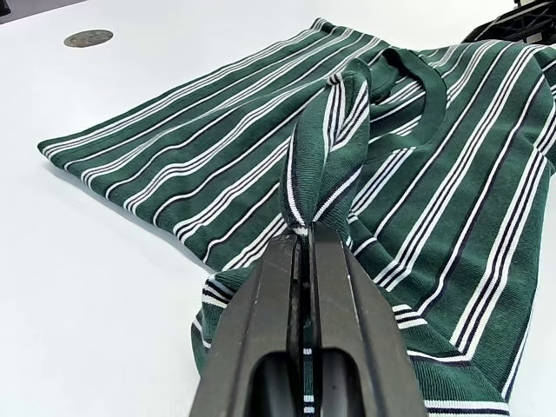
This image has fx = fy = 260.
> Which sits in front relative to the camera, the small round grey disc @ <89, 38> or the spot at pixel <263, 88>? Answer in a sentence.
The spot at pixel <263, 88> is in front.
> Which is nearer to the camera, would you say: the spot at pixel <500, 333> or the spot at pixel <189, 218>? Tell me briefly.
Looks like the spot at pixel <500, 333>.
> How far is the small round grey disc @ <89, 38> located from the spot at pixel <263, 88>? Tell me briefly.
Straight line: 262 mm.
> Need to know the nearer one: the spot at pixel <90, 80> or the spot at pixel <344, 129>. Answer in a sentence.
It looks like the spot at pixel <344, 129> is nearer.
> Give me the direct distance from the spot at pixel <90, 80> to the spot at pixel <328, 235>. Tell me briefly.
About 323 mm, straight-line.
> The spot at pixel <500, 333> from the spot at pixel <344, 129>, distance? Tell me briefly.
Roughly 122 mm.
> Is the spot at pixel <16, 294> in front of the spot at pixel <328, 235>, as seen from the camera? Answer yes or no.
No.
> I'd like to know the distance between the spot at pixel <16, 294> and the spot at pixel <189, 218>. Answer in a sentence.
It comes to 94 mm.
